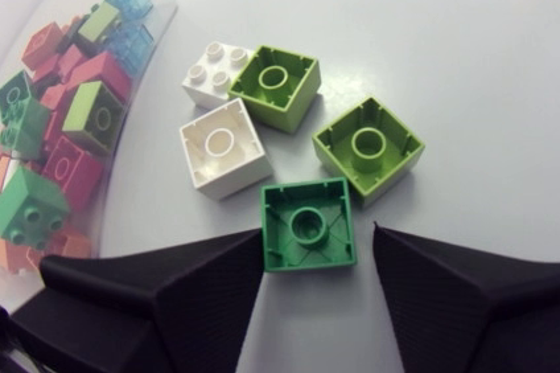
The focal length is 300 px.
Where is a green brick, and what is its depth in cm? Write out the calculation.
Location: (278, 82)
Opposite edges: (244, 67), (311, 103)
Size in pixels = sqrt((311 - 244)**2 + (103 - 67)**2) = 76 px
True size ~ 3.6 cm
Distance = focal length * true size / size in pixels = 300 * 3.6 / 76 = 14.2 cm
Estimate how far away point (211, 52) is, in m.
0.14
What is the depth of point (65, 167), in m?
0.10
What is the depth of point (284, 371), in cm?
9.8
